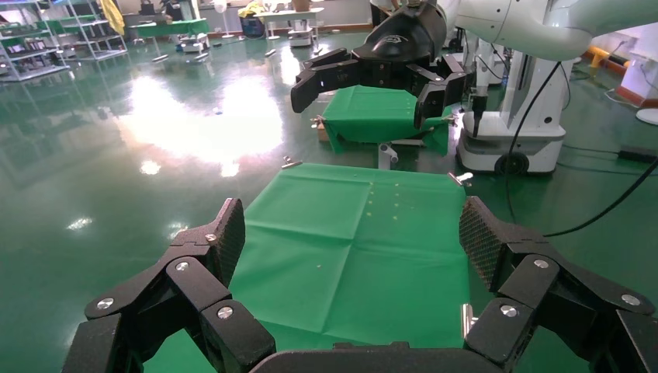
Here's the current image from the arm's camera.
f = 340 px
Question: Estimate depth: pixel (255, 291).
Answer: The distance from the camera to pixel (255, 291) is 0.70 metres.

Question: Estimate depth: pixel (254, 169).
Answer: The distance from the camera to pixel (254, 169) is 2.56 metres.

Question: Estimate depth: pixel (300, 272).
Answer: The distance from the camera to pixel (300, 272) is 0.74 metres.

Question: Estimate depth: pixel (193, 138).
Answer: The distance from the camera to pixel (193, 138) is 2.98 metres.

